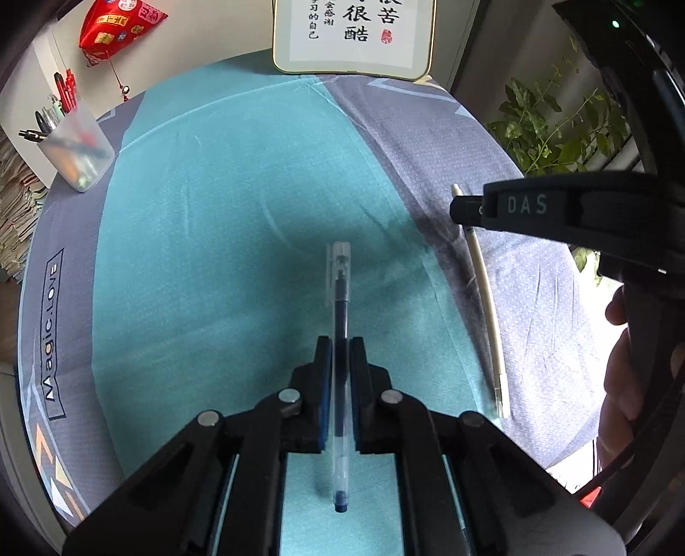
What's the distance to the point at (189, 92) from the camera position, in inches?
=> about 9.3 inches
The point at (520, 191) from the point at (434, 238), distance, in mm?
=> about 100 millimetres
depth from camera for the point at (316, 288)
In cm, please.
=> about 15.0 centimetres
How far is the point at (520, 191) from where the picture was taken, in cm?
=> about 6.6 centimetres
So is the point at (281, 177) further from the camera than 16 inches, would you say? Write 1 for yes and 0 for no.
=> 0
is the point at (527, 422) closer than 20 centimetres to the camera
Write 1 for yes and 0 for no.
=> 1
